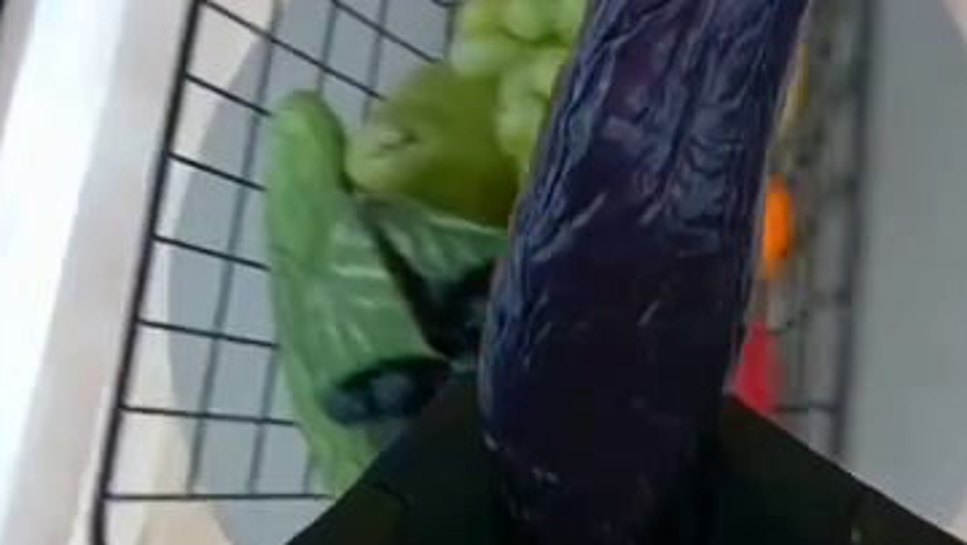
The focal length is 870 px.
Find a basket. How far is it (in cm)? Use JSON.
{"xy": [200, 479], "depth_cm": 42.9}
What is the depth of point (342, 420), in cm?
29.4
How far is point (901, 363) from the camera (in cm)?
33.0
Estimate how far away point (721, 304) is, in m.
0.08
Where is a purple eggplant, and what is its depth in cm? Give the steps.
Position in the image: (624, 280)
Endpoints: (543, 134), (759, 189)
Span in pixels = √((759 − 543)² + (189 − 134)²) = 223 px
True span ≈ 2.0 cm
Distance from the camera = focal length × true span / span in pixels = 870 × 2.0 / 223 = 7.8 cm
